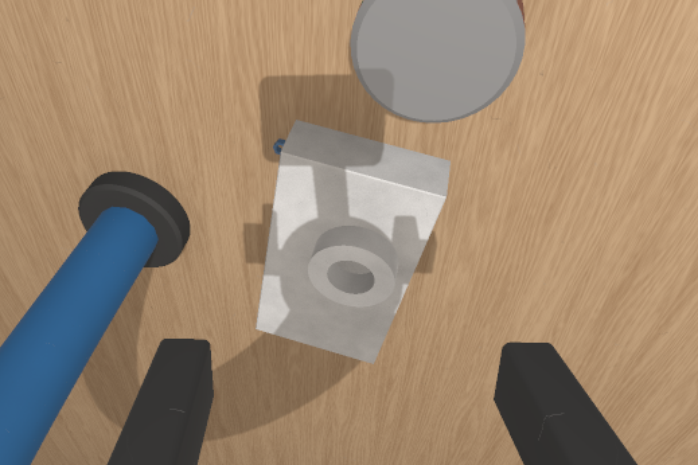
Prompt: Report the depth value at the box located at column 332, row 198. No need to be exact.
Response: 0.36 m

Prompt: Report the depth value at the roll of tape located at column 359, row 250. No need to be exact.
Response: 0.36 m

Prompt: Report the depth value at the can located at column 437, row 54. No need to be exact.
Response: 0.28 m

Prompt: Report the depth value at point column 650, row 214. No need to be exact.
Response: 0.35 m

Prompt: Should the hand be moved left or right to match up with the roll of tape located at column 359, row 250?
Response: right

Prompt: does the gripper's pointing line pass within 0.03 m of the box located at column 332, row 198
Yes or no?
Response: no

